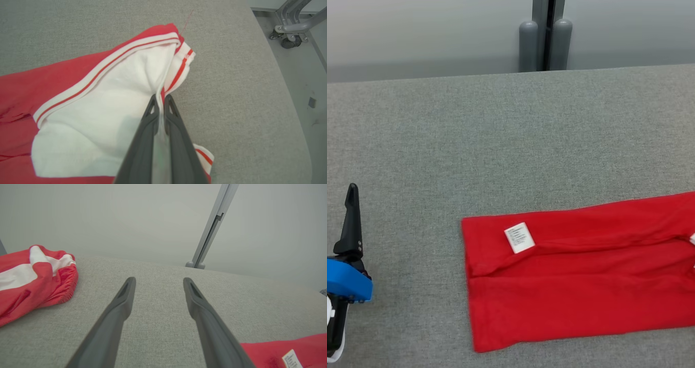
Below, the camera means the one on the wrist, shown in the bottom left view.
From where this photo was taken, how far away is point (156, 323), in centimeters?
19.8 cm

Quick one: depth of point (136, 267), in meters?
0.324 m

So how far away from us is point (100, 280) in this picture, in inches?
10.0 in

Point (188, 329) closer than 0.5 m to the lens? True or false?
True

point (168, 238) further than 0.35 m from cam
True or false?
True

